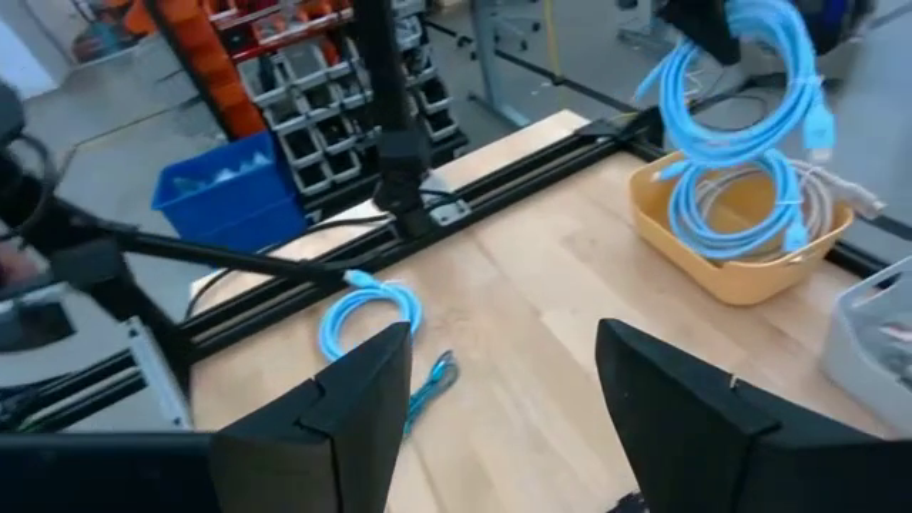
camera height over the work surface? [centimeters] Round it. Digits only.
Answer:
43
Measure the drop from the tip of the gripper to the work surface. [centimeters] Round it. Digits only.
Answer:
34
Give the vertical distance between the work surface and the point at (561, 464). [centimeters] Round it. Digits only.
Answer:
0
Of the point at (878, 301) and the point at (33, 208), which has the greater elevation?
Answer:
point at (33, 208)
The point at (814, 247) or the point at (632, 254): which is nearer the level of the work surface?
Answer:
point at (632, 254)
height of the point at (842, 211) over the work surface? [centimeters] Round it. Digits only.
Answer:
8
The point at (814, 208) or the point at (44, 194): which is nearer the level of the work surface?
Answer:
point at (814, 208)
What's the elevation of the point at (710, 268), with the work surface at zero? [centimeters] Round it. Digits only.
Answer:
5
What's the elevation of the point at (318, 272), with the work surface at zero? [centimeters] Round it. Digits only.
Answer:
5
